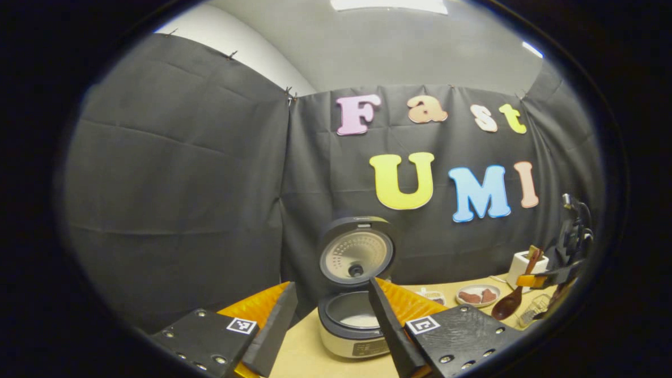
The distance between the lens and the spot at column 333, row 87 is 2.9 metres.
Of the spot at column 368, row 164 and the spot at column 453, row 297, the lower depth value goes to the spot at column 453, row 297.
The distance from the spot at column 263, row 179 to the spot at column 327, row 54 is 2.6 metres.
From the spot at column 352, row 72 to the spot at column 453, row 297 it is 3.3 metres.
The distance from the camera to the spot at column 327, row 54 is 2.1 metres.
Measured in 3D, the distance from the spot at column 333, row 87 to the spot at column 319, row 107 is 2.2 metres.
